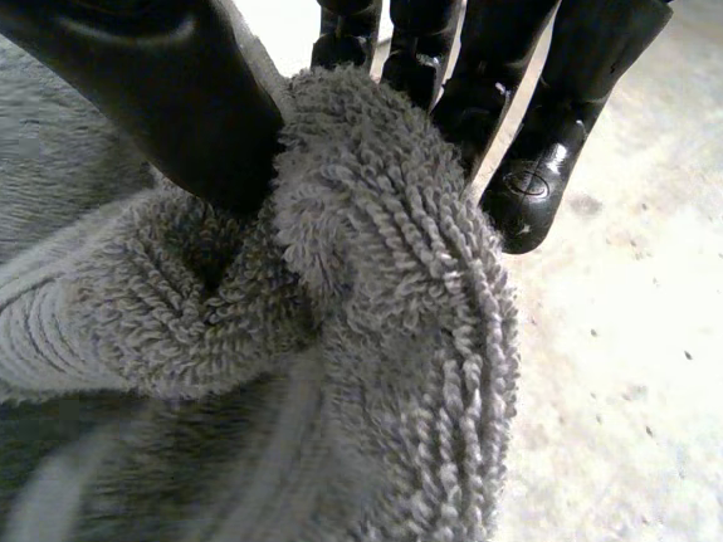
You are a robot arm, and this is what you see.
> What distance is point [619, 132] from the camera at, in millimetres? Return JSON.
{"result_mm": 867}
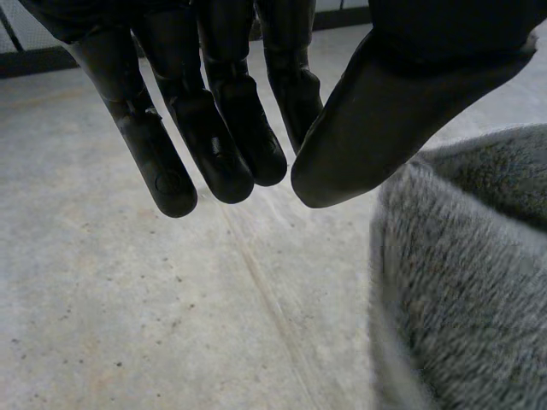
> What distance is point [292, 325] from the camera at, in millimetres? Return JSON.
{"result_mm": 582}
